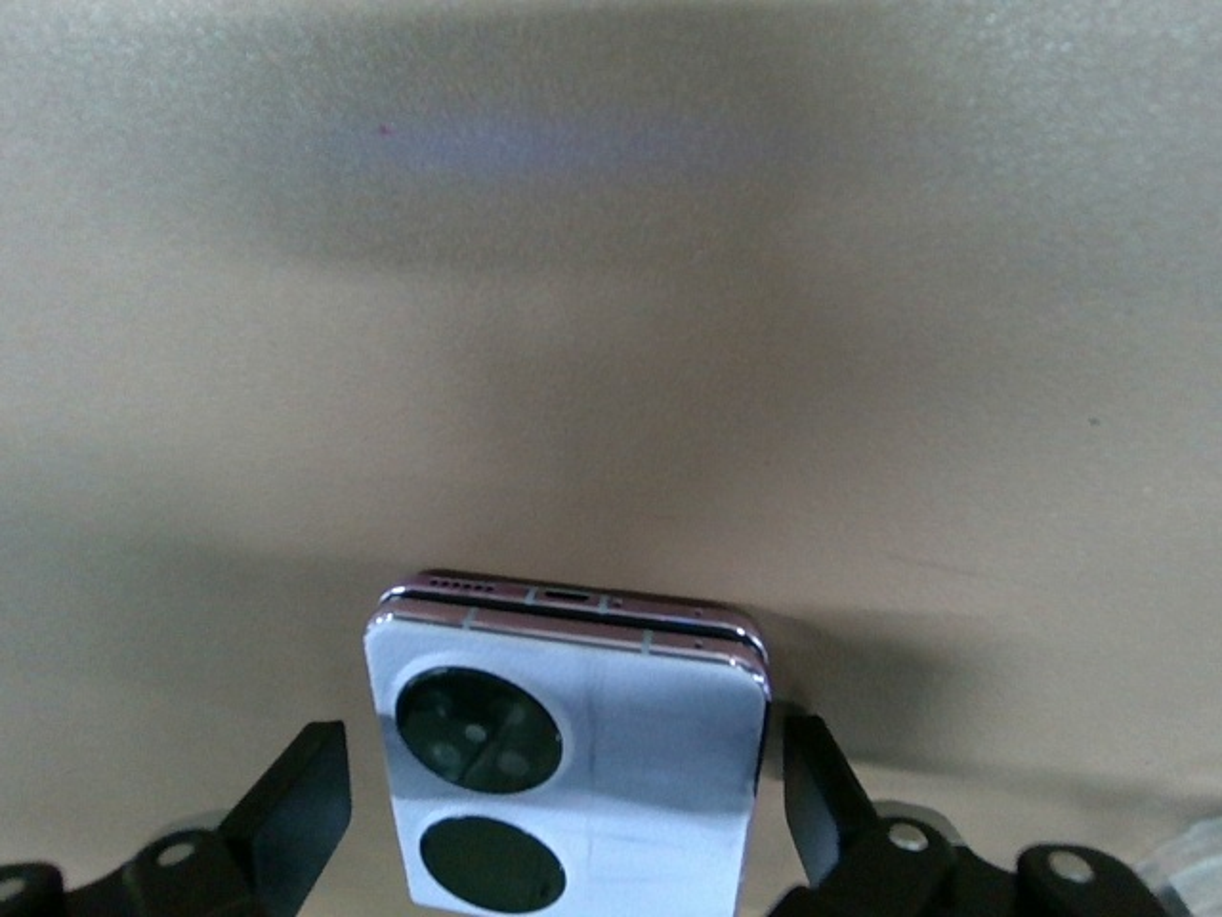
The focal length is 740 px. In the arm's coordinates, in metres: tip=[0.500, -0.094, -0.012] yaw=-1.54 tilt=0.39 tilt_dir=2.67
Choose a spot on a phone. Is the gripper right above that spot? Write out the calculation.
Phone: at (575, 767)
Going straight down, the gripper lands at: (566, 730)
Offset right in the picture ~ 0.006 m
Offset up in the picture ~ 0.012 m (measured in the arm's xy plane; from this camera angle, the point appears below the landing spot)
Picture right, in the arm's axes = (cos(yaw), sin(yaw)) = (cos(-1.54), sin(-1.54)) = (0.031, -1.000)
Picture up, in the arm's axes = (-sin(yaw), cos(yaw)) = (1.000, 0.031)
Move = offset right * picture right + offset up * picture up = 0.006 * (0.031, -1.000) + 0.012 * (1.000, 0.031) = (0.012, -0.006) m
Goal = tip + move = (0.500, -0.094) + (0.012, -0.006) = (0.512, -0.100) m
Distance to move = sqrt(0.012**2 + (-0.006)**2) = 0.013 m
Lined up (within 0.02 m)? 0.013 < 0.02, so yes
